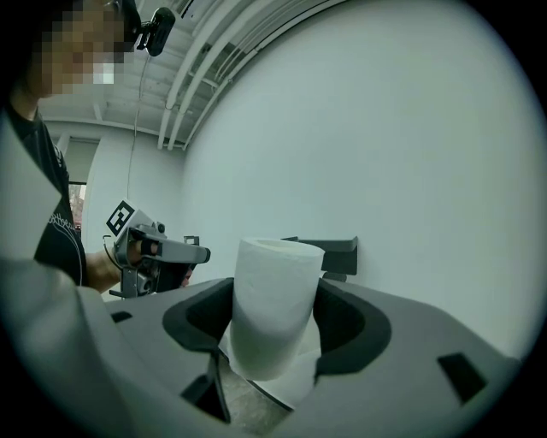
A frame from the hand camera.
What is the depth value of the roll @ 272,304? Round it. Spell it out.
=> Six centimetres.
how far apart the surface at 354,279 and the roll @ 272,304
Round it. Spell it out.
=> Thirty-one centimetres.
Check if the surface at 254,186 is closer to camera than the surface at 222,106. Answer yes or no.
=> Yes.
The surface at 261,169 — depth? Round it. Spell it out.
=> Fifty-two centimetres.
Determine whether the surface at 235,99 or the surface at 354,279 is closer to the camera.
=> The surface at 354,279.
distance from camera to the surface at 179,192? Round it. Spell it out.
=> One hundred eighty-six centimetres.
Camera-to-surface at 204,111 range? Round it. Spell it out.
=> One hundred seventeen centimetres.
